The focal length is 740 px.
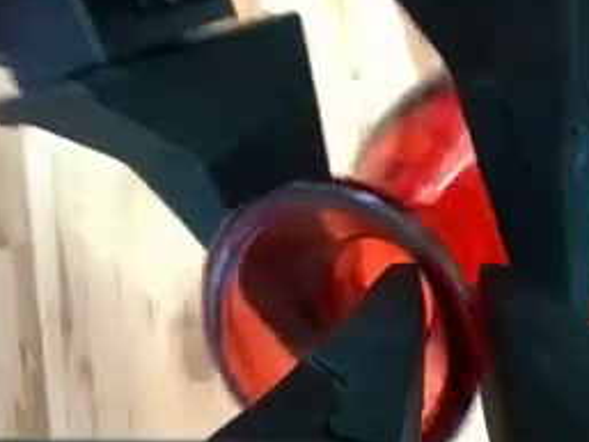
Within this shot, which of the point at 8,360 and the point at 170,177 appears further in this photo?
the point at 8,360

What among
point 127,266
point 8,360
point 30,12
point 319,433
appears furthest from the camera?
point 127,266

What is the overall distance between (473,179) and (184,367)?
0.840 ft

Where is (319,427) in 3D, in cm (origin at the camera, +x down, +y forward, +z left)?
(1.7, 6.3, -0.2)

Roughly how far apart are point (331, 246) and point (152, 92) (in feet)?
0.13

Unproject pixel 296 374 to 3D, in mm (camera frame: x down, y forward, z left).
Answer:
(15, 73, 0)

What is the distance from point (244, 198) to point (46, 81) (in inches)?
1.47

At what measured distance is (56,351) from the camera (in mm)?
340

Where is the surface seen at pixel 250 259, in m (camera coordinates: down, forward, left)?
(0.005, 0.110, 0.006)

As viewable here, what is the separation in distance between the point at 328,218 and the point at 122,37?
4.5cm

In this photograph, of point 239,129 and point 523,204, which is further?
point 239,129

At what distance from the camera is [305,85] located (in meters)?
0.15

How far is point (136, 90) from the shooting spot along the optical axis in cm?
12.3

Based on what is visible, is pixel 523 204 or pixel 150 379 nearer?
pixel 523 204

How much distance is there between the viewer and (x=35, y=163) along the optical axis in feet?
1.21

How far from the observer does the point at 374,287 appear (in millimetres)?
96

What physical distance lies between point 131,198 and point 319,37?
0.495 ft

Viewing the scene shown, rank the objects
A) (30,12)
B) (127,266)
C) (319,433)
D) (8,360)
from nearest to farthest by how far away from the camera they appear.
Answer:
1. (319,433)
2. (30,12)
3. (8,360)
4. (127,266)

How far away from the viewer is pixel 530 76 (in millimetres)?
96

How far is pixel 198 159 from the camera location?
12.8 centimetres

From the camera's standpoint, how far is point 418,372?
77mm

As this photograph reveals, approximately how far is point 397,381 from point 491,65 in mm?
48

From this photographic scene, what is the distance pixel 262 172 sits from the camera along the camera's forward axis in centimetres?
13.8
